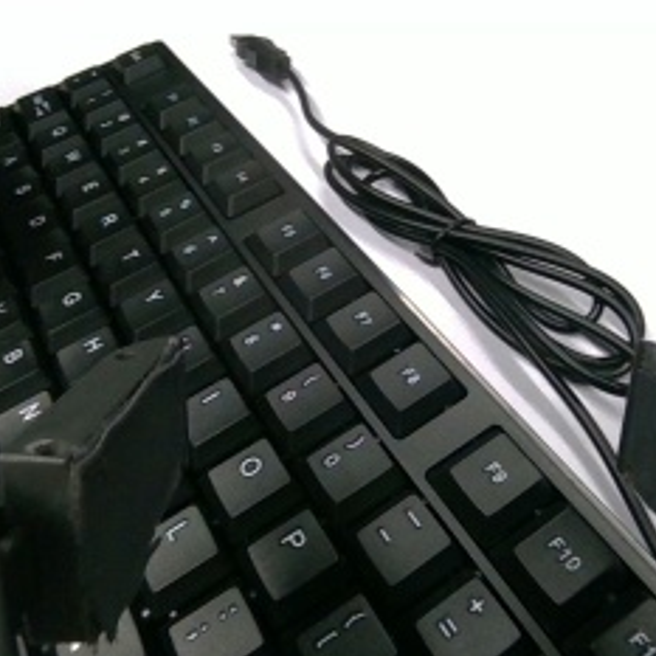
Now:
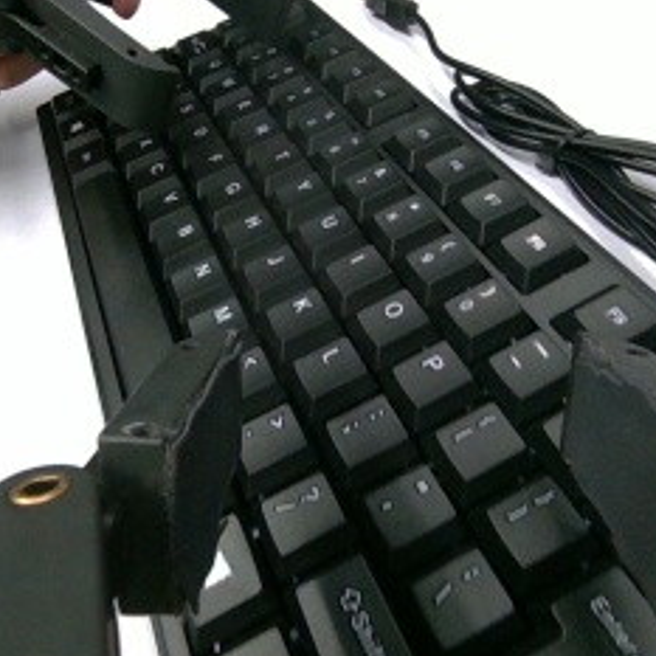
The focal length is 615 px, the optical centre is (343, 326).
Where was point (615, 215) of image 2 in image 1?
[494, 316]
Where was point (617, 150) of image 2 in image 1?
[499, 245]
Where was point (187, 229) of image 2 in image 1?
[15, 354]
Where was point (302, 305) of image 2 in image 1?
hidden
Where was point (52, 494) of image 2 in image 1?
on the gripper
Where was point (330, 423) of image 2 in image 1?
[174, 629]
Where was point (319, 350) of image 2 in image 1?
[163, 525]
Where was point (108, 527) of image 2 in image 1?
on the gripper
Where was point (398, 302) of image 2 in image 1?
[256, 457]
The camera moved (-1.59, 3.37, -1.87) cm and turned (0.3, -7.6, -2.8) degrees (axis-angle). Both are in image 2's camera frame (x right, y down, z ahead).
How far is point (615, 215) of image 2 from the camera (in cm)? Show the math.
In image 1: (494, 316)
Lens distortion: small
Without the rotation = (494, 316) rotated by (-0.3, 7.6, 2.8) degrees = (584, 329)
Shift in y = 329 - 215 = 114 px
Pixels from centre = 329 - 326 = 3 px
Depth = (focal length * move down - pixels from centre * move ahead) / shift = (615 * 3.37 - 3 * (-1.87)) / 114 = (2072.55 - (-5.61)) / 114 = 2078.16 / 114 = 18.2 cm
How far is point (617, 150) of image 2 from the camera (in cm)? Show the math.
In image 1: (499, 245)
Lens distortion: small
Without the rotation = (499, 245) rotated by (-0.3, 7.6, 2.8) degrees = (593, 255)
Shift in y = 255 - 150 = 105 px
Pixels from centre = 255 - 326 = -71 px
Depth = (focal length * move down - pixels from centre * move ahead) / shift = (615 * 3.37 - (-71) * (-1.87)) / 105 = (2072.55 - 132.77) / 105 = 1939.78 / 105 = 18.5 cm
